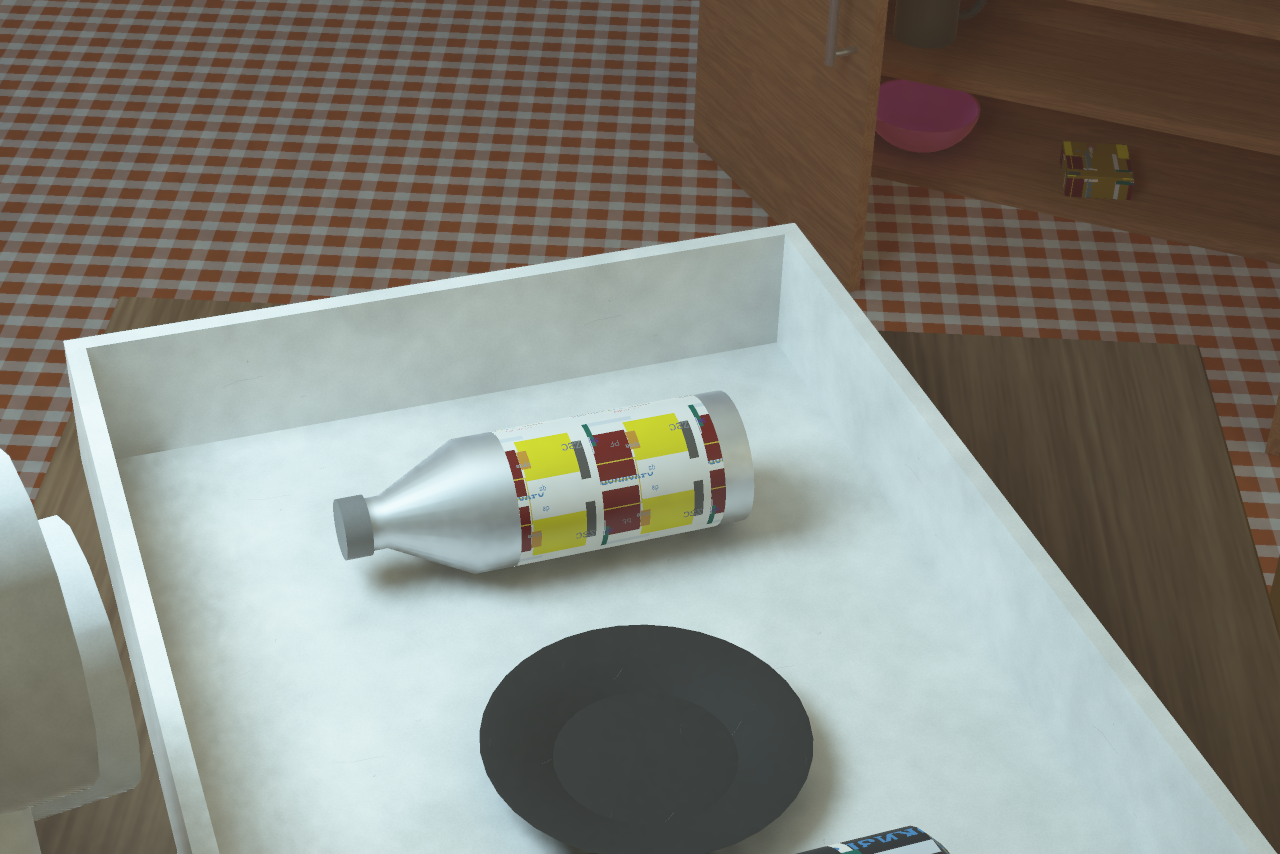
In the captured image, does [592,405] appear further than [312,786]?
Yes

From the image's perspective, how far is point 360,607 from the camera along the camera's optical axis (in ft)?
3.57

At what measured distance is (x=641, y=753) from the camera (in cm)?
100.8

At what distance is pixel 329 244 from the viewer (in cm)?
250.6

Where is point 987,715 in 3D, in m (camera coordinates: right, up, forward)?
(0.161, -0.133, 1.040)

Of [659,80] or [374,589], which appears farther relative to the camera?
[659,80]

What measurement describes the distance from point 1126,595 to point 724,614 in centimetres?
20.2

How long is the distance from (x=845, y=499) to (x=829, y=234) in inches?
51.78

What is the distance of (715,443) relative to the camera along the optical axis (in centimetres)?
110.4

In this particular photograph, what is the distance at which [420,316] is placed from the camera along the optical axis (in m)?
1.19

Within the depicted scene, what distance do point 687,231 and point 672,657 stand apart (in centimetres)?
153.7

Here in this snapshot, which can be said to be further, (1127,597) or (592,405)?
(592,405)

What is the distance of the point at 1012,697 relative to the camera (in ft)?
3.44

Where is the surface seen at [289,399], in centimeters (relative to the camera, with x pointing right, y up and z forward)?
(-18.6, 1.5, 119.3)

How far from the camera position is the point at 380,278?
2.45 metres

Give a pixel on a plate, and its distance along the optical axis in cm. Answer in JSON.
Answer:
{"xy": [646, 741], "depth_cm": 101.5}

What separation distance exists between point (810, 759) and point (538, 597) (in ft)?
0.58

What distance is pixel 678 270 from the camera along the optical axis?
4.036ft
